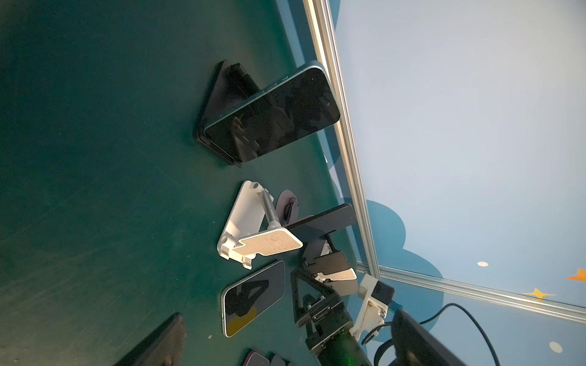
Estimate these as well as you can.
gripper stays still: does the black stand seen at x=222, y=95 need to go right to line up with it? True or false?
true
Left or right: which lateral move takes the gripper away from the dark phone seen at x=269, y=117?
right
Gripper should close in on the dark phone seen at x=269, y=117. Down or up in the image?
up
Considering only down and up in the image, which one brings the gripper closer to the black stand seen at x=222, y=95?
up
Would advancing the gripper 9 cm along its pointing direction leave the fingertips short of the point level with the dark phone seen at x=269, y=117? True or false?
true
